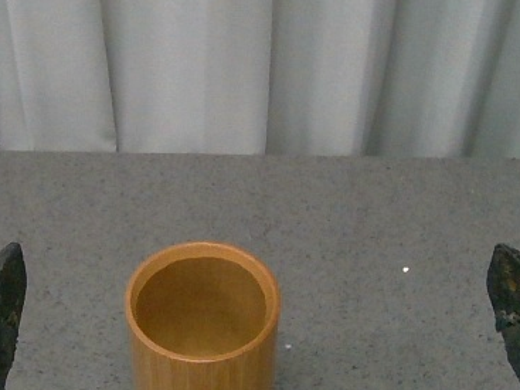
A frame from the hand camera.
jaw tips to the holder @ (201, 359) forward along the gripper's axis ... 9.5cm
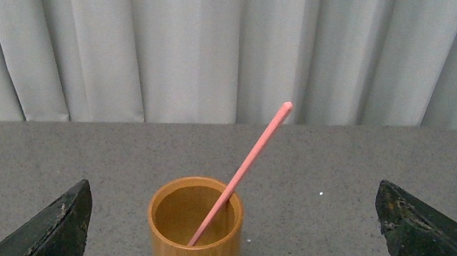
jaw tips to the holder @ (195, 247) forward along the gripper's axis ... 9.8cm
